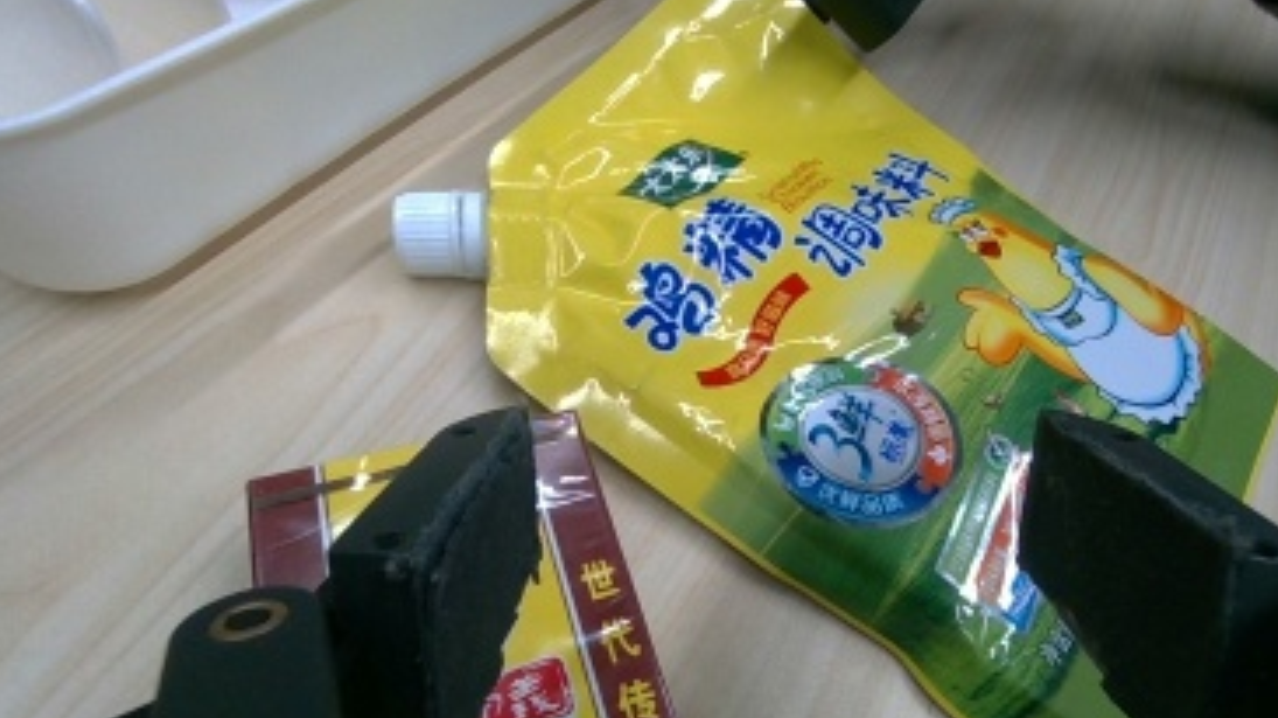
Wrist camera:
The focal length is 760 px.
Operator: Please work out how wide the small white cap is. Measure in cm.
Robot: 2.0
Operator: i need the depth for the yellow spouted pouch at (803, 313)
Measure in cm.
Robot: 17.9
